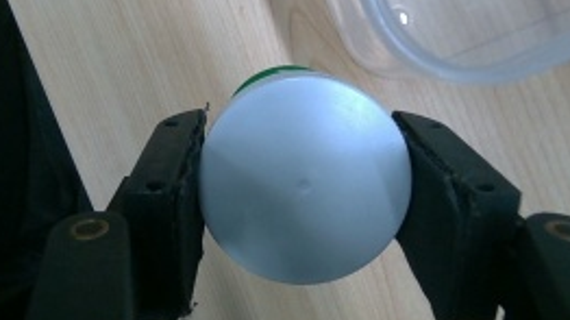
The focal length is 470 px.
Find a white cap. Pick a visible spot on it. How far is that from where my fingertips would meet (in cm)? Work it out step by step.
Where the fingertips would meet: at (293, 144), depth ≈ 11.2 cm
White cap: at (305, 157), depth ≈ 8.4 cm
Forward = object depth - fingertip depth = 8.4 - 11.2 = -2.8 cm
Right of the fingertips ≈ 0.0 cm
Down from the fingertips ≈ 0.1 cm
Total distance = sqrt(forward^2 + right^2 + down^2) = sqrt((-2.8)^2 + 0.0^2 + 0.1^2) = 2.8 cm
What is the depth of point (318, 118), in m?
0.085
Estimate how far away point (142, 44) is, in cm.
24.2
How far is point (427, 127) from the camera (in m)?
0.093
